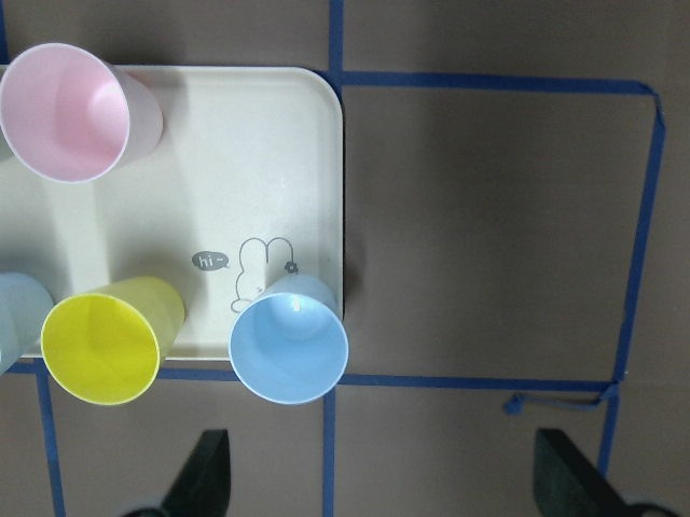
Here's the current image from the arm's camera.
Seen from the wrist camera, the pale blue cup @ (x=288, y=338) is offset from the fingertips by 6.2 cm left.
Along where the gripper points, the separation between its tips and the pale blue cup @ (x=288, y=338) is 23.5 cm.
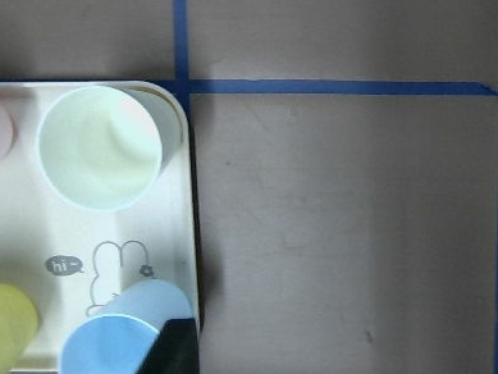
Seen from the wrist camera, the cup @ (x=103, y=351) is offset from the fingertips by 18.1 cm left.
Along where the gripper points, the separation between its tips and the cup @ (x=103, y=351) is 24.4 cm.
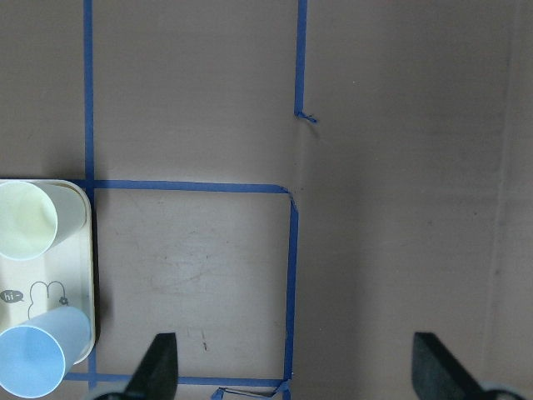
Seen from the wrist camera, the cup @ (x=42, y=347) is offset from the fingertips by 27.8 cm left.
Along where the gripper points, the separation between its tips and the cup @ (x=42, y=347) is 27.1 cm.
